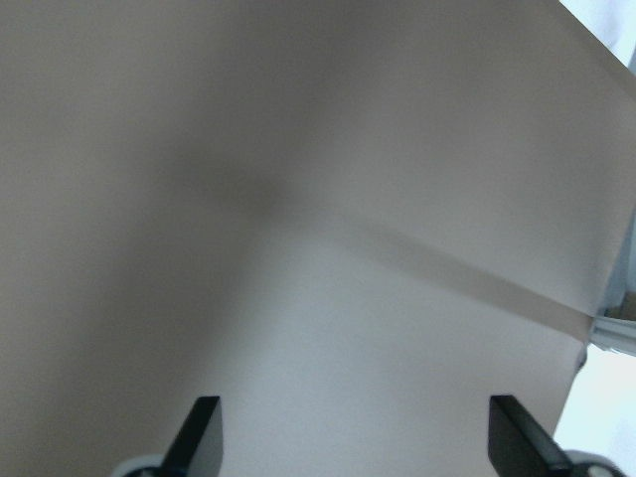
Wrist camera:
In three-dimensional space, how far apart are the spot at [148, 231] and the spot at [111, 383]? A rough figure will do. 5 in
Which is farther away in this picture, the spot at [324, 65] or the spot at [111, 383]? The spot at [324, 65]
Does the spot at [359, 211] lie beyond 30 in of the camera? No
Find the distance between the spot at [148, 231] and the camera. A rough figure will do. 14 in
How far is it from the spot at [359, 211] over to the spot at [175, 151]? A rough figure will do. 7 in
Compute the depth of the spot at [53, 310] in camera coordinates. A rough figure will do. 13 in
